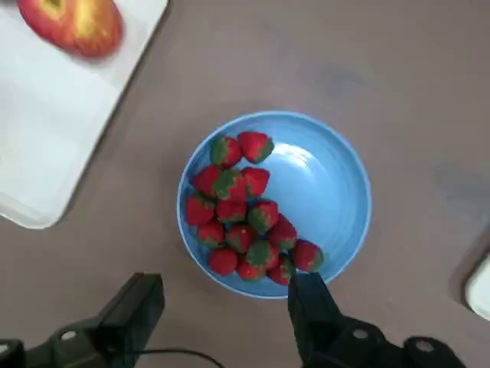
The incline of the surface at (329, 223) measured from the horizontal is 10 deg.
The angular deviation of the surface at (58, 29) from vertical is 73 deg.
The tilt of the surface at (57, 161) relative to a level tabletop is 0 deg.
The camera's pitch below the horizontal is 79 deg.
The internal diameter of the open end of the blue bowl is 0.19 m.
